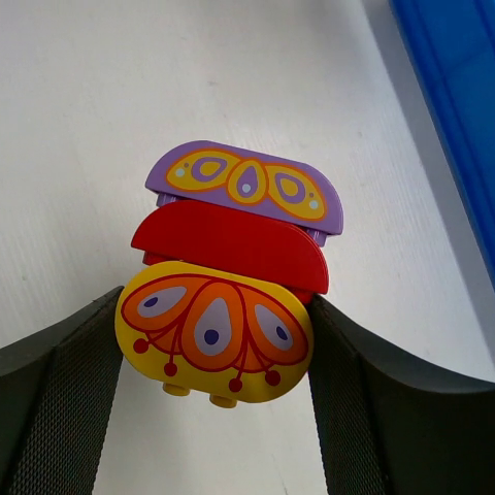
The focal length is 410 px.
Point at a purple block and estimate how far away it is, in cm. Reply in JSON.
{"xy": [263, 185], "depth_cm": 12.2}
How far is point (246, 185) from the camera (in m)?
0.122
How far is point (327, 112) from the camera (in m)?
0.316
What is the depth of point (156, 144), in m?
0.289
